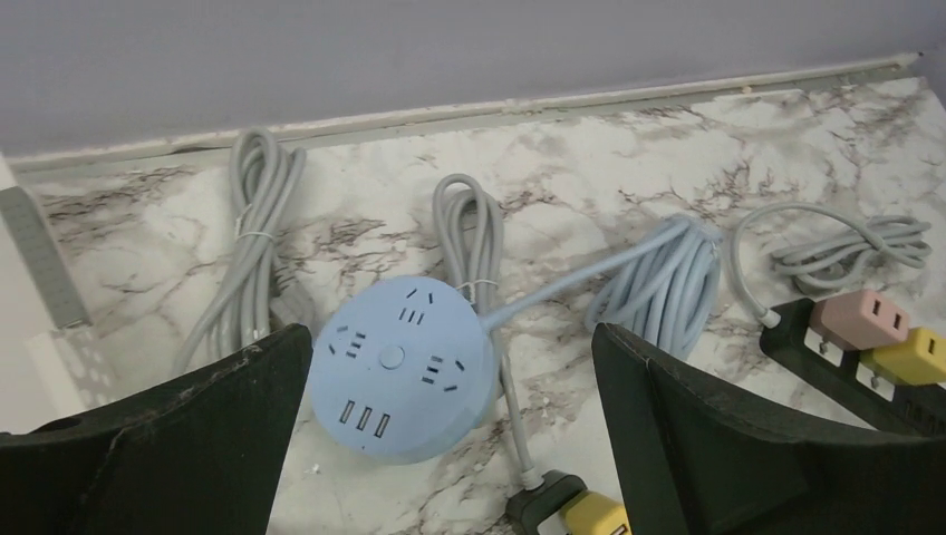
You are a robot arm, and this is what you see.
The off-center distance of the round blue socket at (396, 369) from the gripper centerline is 3.5 cm left.
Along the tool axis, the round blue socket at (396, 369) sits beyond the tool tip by 4.2 cm.
